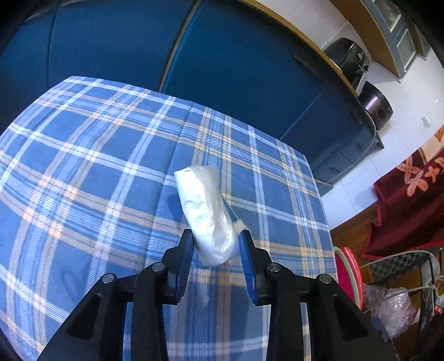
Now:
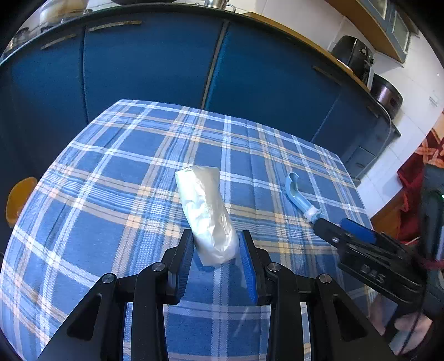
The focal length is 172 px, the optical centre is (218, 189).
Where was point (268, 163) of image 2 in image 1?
[198, 156]
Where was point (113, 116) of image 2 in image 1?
[54, 95]
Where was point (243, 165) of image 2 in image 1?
[160, 156]
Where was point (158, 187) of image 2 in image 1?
[56, 178]
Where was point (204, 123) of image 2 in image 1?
[138, 103]
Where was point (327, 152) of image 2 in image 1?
[291, 150]
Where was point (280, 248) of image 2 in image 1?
hidden
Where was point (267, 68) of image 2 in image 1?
[239, 50]
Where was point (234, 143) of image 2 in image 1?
[163, 128]
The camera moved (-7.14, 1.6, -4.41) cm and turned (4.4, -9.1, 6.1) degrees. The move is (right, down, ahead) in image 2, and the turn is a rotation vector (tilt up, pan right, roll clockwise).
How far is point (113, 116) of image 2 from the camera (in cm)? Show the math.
In image 1: (54, 95)
Lens distortion: too large to triangulate
Depth ≈ 24.3 cm
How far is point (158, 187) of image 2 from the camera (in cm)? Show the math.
In image 1: (56, 178)
Lens distortion: too large to triangulate
Depth ≈ 17.5 cm
